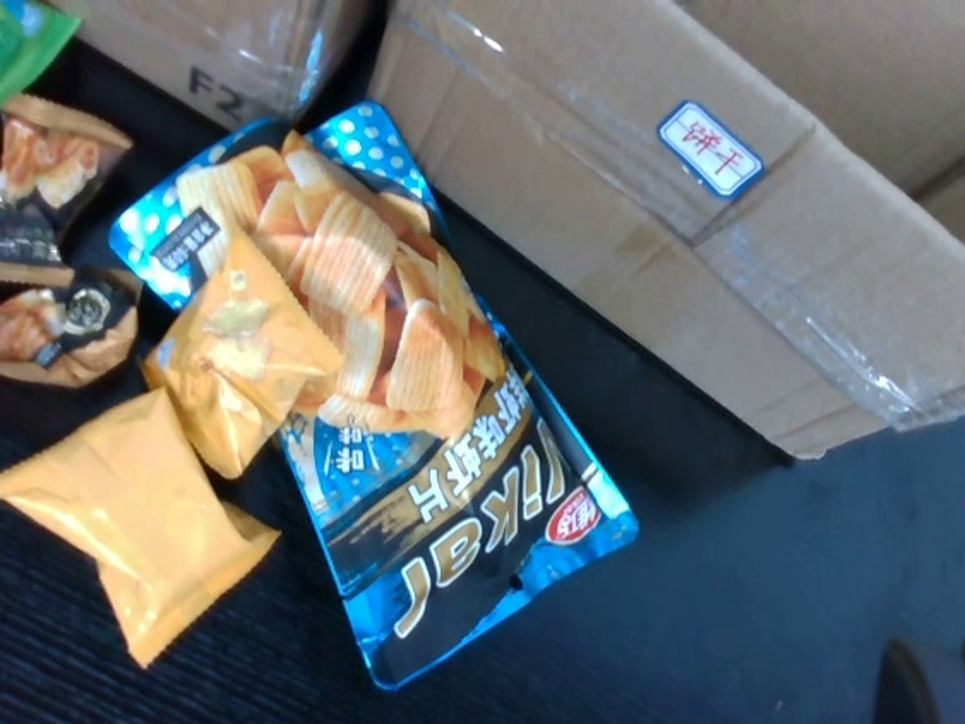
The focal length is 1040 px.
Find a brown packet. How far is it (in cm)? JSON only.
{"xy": [122, 489], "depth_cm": 39.8}
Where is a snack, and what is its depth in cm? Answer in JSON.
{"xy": [65, 333], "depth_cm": 40.8}
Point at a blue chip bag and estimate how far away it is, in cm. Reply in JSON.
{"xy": [453, 489], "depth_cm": 42.6}
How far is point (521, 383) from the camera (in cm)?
47.3
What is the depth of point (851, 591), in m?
0.544
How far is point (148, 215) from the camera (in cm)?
41.7
